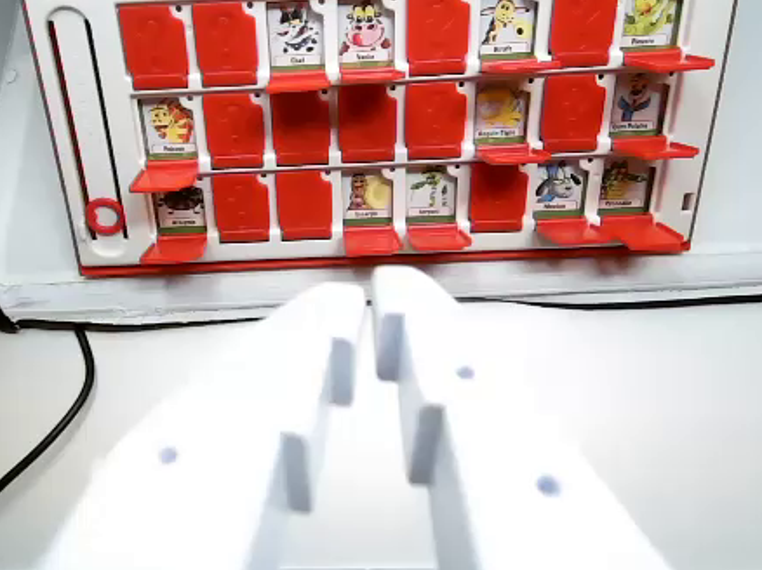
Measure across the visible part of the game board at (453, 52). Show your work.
True span ≈ 30.7 cm
Opposite edges: (35, 52), (722, 52)
Span in the image = 722 − 35 = 687 px
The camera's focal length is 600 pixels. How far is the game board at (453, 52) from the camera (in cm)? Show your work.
Distance from the camera = focal length × true span ÷ span in the image = 600 × 30.7 ÷ 687 = 26.8 cm
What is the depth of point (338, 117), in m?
0.281
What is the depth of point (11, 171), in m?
0.348
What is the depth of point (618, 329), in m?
0.310
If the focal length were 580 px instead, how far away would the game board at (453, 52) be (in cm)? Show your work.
Distance from the camera = focal length × true span ÷ span in the image = 580 × 30.7 ÷ 687 = 25.9 cm
